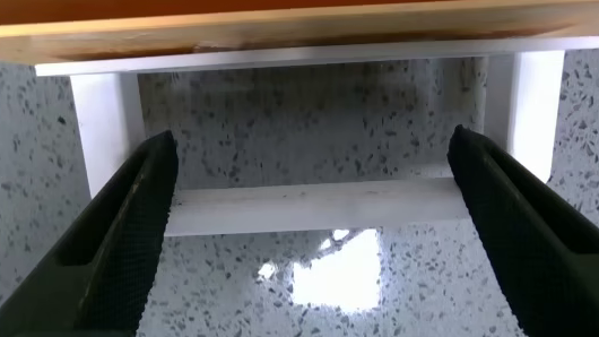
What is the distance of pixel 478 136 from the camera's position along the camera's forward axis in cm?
10.8

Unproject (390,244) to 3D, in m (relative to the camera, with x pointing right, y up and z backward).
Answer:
(0.039, -0.033, -0.160)

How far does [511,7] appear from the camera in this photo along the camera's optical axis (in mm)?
67

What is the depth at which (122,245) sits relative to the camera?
7.4 centimetres

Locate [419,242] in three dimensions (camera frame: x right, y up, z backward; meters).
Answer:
(0.052, -0.032, -0.160)

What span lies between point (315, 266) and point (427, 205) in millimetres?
62

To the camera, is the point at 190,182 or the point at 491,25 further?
the point at 190,182

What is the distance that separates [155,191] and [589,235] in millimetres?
99

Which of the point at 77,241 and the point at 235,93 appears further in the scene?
the point at 235,93

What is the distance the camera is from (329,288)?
0.162 meters

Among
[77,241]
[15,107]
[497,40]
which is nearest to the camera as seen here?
[77,241]

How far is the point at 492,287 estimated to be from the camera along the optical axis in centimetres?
16.5

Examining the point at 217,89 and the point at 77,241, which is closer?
the point at 77,241

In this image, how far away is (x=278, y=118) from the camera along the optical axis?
0.149 m

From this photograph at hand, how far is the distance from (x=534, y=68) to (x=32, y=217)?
0.195m

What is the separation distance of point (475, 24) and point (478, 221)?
52 millimetres

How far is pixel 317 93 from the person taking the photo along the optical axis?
0.148 m

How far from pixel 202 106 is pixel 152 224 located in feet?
0.226

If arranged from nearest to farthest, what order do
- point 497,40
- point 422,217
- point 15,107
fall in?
point 497,40, point 422,217, point 15,107

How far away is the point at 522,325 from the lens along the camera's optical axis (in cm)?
8.4

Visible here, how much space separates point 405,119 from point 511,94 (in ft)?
0.152

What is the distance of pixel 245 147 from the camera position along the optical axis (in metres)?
0.151

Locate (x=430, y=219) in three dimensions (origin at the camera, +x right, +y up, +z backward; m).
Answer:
(0.042, -0.017, -0.120)
